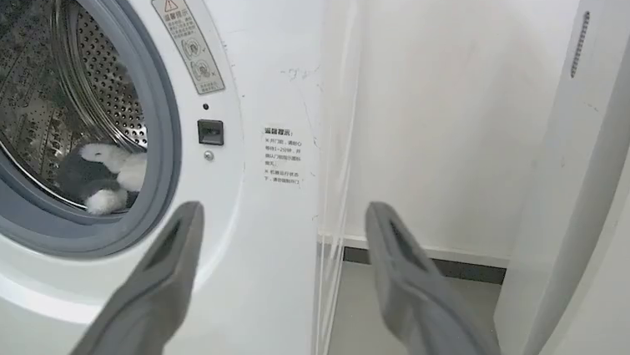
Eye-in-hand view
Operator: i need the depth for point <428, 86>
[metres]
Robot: 0.791 metres.
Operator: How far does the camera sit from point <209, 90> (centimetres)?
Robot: 34.1 centimetres.
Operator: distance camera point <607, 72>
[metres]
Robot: 0.480 metres.
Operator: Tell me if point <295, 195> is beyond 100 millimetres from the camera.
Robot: Yes.
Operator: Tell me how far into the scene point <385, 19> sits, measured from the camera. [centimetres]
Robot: 75.5 centimetres.
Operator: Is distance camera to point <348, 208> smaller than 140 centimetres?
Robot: Yes.
